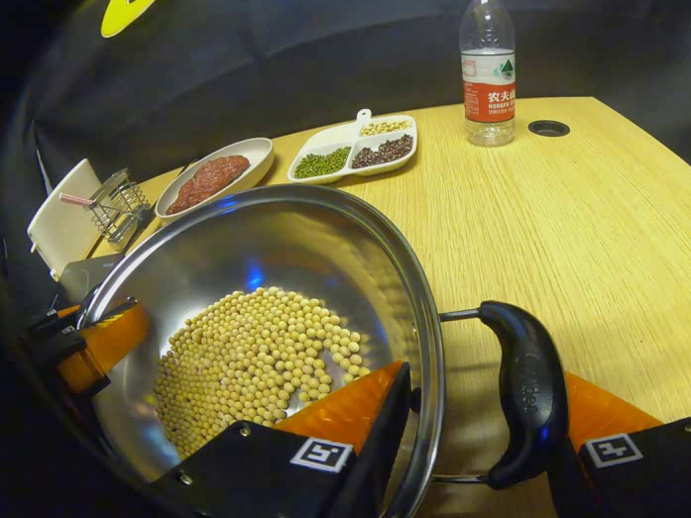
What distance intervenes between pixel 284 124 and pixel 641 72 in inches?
25.97

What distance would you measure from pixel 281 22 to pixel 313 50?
0.286 ft

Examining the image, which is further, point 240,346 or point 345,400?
point 240,346

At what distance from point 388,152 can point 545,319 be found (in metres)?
0.270

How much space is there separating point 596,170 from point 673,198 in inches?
3.53

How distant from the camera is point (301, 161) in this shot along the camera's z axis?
0.392m

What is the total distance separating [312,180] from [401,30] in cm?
29.6

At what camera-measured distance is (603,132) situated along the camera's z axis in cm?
27.4

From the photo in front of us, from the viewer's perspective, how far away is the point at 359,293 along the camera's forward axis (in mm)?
199

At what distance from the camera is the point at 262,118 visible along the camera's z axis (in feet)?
1.684

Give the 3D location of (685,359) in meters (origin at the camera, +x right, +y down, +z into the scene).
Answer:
(0.179, 0.075, 0.091)

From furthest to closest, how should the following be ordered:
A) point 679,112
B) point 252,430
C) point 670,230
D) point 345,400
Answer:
1. point 679,112
2. point 670,230
3. point 345,400
4. point 252,430

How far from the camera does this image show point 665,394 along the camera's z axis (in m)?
0.086

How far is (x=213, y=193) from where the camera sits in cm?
40.0

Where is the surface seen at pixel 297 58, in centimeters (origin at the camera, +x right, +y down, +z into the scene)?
(-11.1, -34.8, 41.3)

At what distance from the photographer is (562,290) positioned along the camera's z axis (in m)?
0.163

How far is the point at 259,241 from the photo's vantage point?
0.239 metres

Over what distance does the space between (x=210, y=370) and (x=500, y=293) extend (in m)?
0.214

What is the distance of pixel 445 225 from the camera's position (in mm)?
244

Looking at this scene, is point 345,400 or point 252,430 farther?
point 345,400

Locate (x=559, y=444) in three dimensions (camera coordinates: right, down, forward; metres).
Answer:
(0.055, 0.066, 0.063)

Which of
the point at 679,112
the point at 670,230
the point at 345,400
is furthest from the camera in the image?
the point at 679,112

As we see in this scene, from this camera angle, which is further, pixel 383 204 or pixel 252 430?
pixel 383 204
